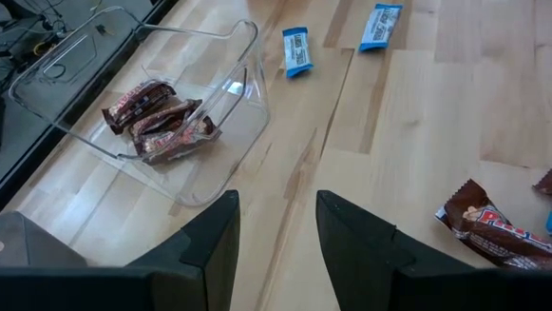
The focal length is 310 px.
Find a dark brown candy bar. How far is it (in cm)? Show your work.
Location: (515, 249)
Edge pixels: (482, 255), (509, 221)
Apparent size = √((509 - 482)² + (255 - 221)²) = 43 px
True size ≈ 2.9 cm
Distance = focal length · true size / apparent size = 310 · 2.9 / 43 = 20.9 cm
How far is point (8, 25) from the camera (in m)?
3.064
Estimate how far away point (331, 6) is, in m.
0.450
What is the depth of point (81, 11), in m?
3.135
